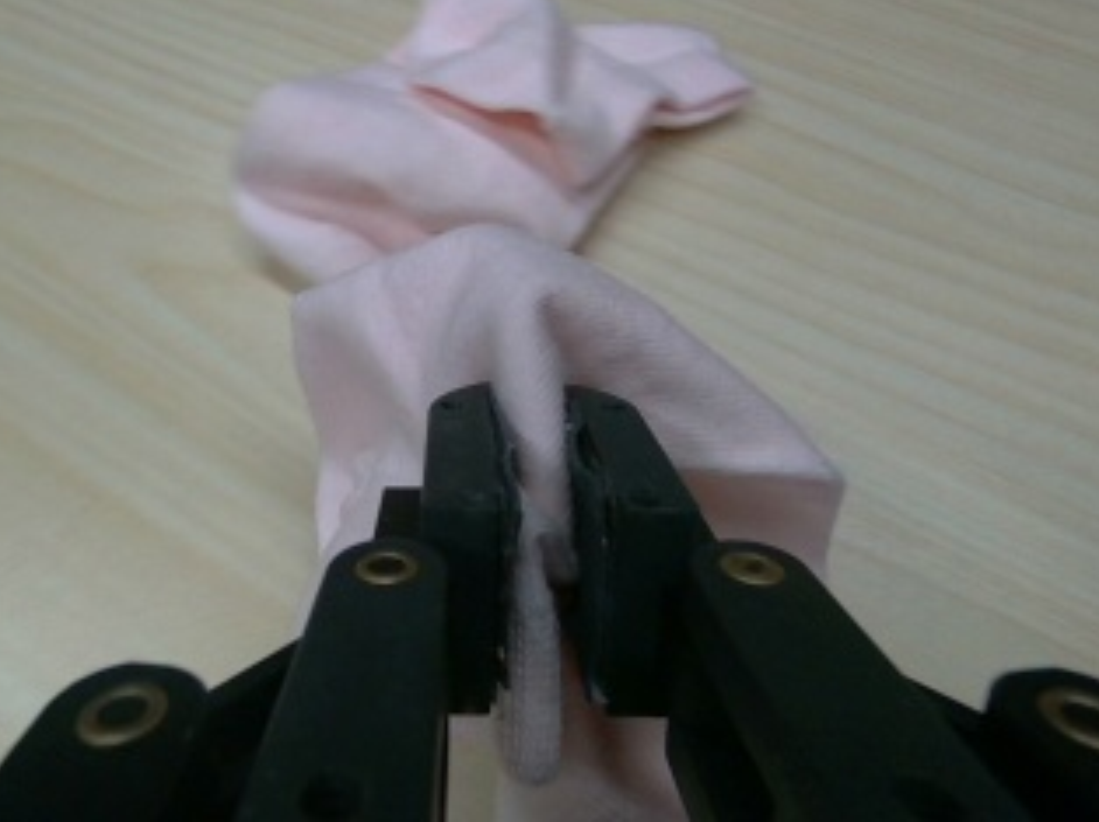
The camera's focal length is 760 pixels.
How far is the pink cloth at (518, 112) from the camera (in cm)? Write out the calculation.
Actual size ≈ 13.2 cm
Opposite edges: (238, 151), (744, 81)
Size in the image = √((744 - 238)² + (151 - 81)²) = 511 px
Distance from the camera = focal length × actual size / size in the image = 760 × 13.2 / 511 = 19.6 cm
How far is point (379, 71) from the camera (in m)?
0.204
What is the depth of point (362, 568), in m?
0.070
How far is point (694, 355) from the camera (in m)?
0.110
